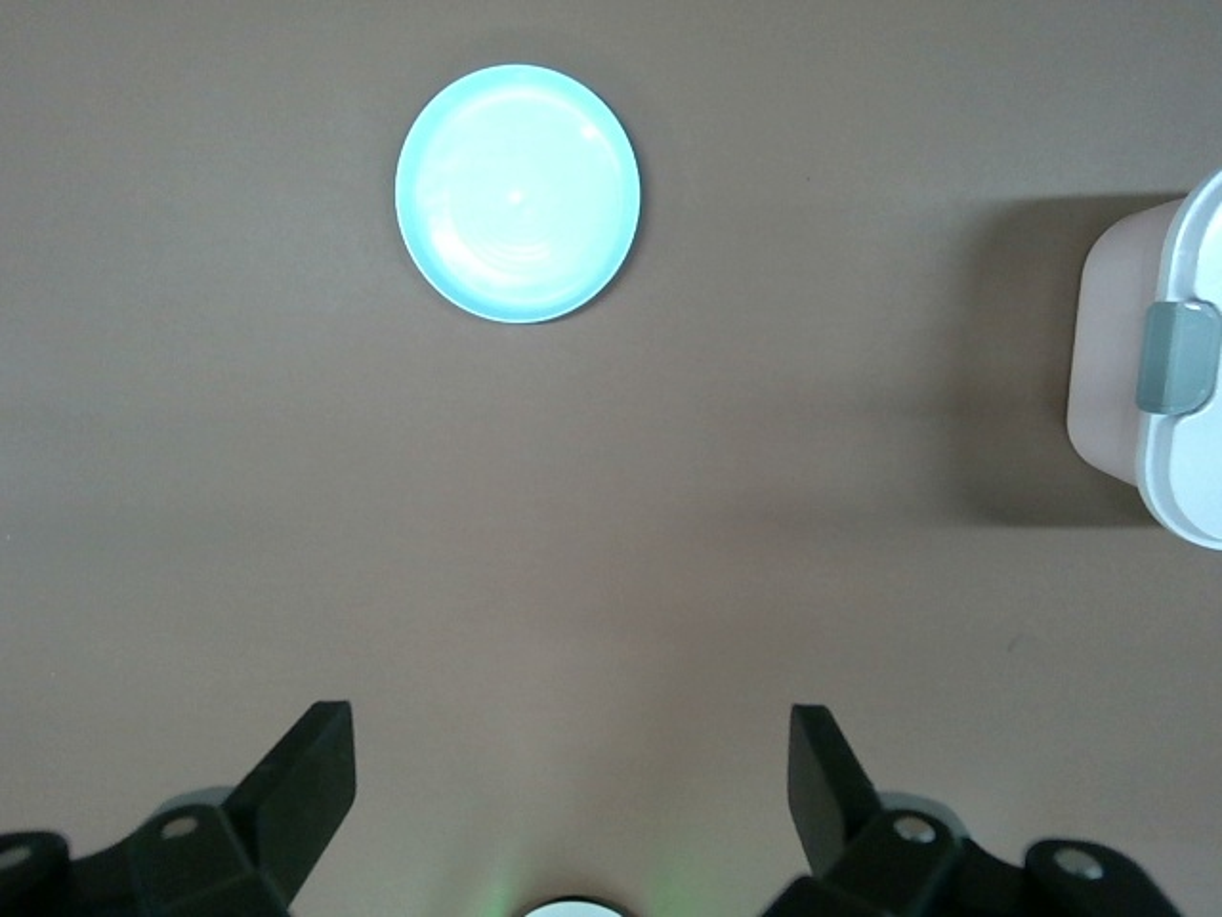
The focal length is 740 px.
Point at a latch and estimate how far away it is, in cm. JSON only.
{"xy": [1161, 373], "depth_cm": 42.7}
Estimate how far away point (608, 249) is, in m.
0.566
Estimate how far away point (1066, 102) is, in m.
0.538
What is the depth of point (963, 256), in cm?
56.4
